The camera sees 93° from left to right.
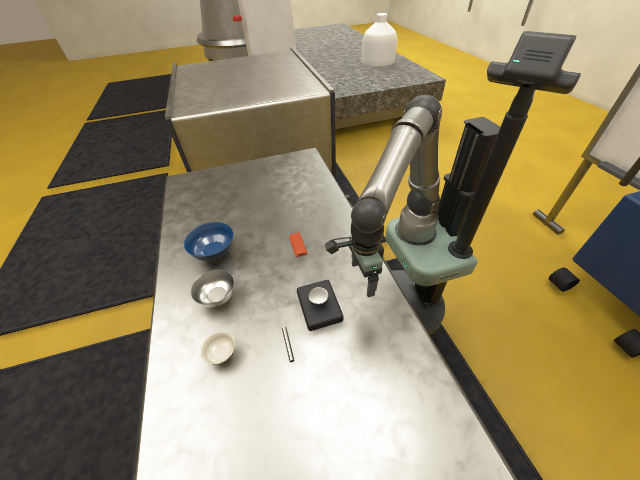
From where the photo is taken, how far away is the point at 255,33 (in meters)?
3.238

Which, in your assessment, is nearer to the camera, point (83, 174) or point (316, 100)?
point (316, 100)

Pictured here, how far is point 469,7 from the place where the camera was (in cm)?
497.5

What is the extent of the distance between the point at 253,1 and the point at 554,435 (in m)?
4.079

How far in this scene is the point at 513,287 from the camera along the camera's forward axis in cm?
194.0

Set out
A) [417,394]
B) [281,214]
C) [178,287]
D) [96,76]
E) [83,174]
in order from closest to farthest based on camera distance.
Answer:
[417,394], [178,287], [281,214], [83,174], [96,76]

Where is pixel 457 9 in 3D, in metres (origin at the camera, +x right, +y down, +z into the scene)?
(2.450, -4.108, 5.402)

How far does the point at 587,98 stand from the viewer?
3.768 metres

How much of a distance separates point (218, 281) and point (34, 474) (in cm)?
129.9

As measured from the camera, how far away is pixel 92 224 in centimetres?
254.8

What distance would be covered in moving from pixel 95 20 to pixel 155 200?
6.010 metres

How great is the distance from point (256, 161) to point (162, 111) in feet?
10.969

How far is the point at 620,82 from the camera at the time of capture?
3.414 m

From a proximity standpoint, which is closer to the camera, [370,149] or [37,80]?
[370,149]

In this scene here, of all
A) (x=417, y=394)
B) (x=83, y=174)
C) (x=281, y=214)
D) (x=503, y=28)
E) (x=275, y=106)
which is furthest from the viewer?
(x=503, y=28)

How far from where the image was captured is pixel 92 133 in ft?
12.423

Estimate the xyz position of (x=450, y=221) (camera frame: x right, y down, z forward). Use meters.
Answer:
(0.519, -0.074, 1.205)

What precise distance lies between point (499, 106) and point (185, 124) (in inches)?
147.55

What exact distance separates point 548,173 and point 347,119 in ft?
6.773

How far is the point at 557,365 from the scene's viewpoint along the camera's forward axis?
5.220 feet

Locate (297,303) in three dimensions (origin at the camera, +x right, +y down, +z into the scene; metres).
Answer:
(-0.077, 0.216, 1.034)

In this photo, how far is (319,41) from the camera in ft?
15.231

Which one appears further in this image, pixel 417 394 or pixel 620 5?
pixel 620 5
